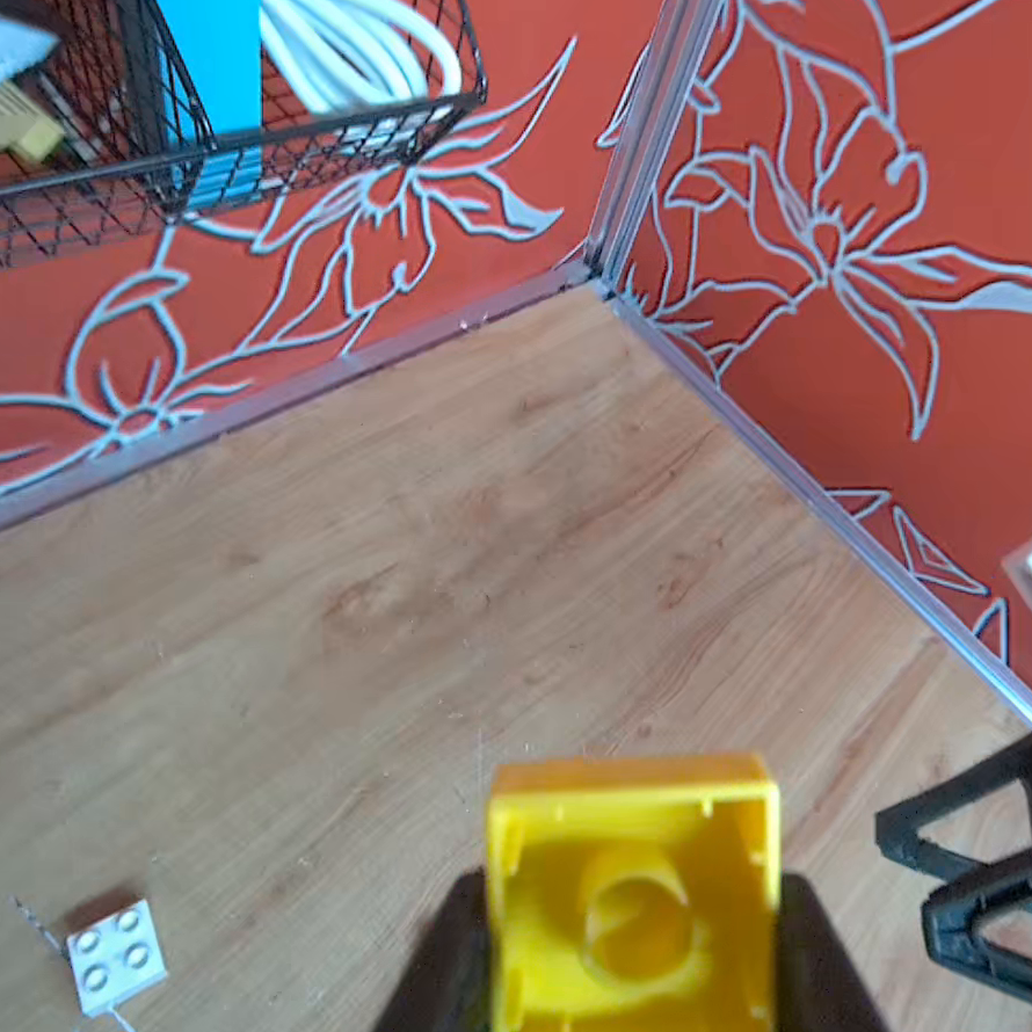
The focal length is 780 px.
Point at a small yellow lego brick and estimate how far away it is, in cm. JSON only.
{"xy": [632, 850], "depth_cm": 8.7}
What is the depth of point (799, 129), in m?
0.651
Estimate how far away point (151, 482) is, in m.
0.509
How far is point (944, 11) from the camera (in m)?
0.549
